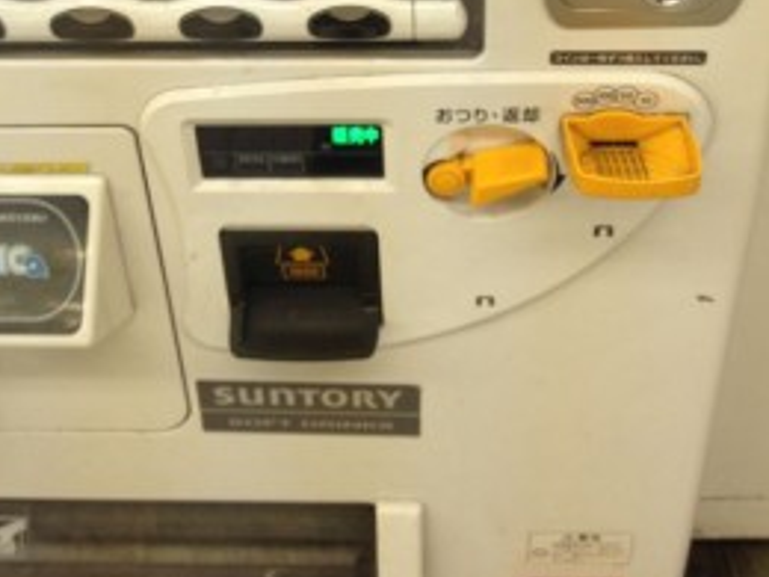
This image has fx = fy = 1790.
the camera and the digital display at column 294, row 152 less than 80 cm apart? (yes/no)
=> no
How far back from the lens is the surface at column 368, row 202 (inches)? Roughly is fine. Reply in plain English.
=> Measured from the camera, the surface at column 368, row 202 is 40 in away.
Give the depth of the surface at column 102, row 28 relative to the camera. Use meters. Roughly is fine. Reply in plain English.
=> From the viewpoint of this photo, the surface at column 102, row 28 is 0.97 m away.
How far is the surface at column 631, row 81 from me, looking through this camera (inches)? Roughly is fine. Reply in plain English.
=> From where the picture was taken, the surface at column 631, row 81 is about 38 in away.
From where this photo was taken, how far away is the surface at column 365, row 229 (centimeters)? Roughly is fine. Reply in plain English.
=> The surface at column 365, row 229 has a depth from the camera of 102 cm.
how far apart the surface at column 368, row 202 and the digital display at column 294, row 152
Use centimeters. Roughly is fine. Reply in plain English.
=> The real-world distance between the surface at column 368, row 202 and the digital display at column 294, row 152 is approximately 5 cm.
